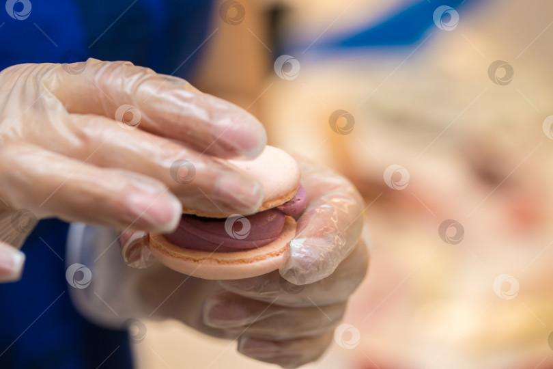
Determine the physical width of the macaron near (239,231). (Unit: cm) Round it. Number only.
5

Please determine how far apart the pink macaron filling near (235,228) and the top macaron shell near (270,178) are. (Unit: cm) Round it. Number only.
2

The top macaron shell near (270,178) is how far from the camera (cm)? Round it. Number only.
19

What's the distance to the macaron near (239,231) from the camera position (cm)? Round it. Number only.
20

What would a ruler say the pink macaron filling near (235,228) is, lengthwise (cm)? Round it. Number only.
5

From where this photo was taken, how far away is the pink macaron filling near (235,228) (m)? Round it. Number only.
0.20

